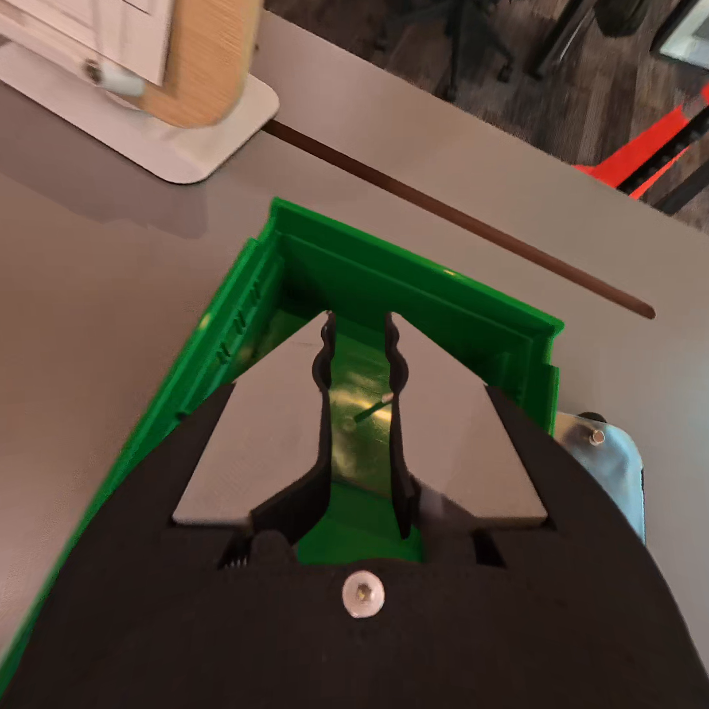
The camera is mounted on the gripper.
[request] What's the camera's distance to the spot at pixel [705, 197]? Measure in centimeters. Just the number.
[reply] 174.2
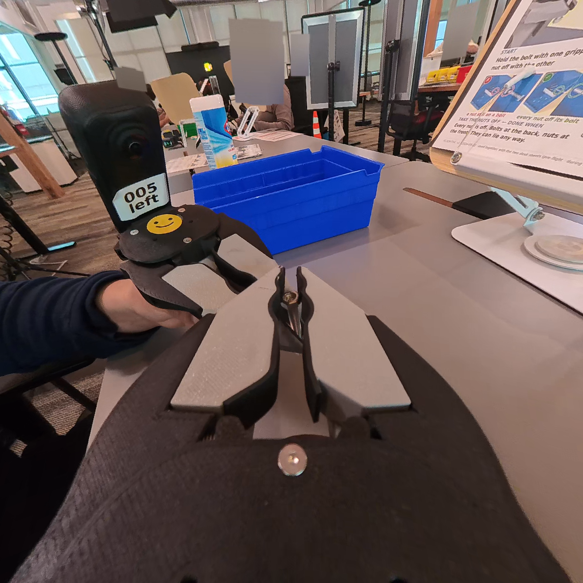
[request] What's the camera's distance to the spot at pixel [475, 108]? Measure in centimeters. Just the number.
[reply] 29.1
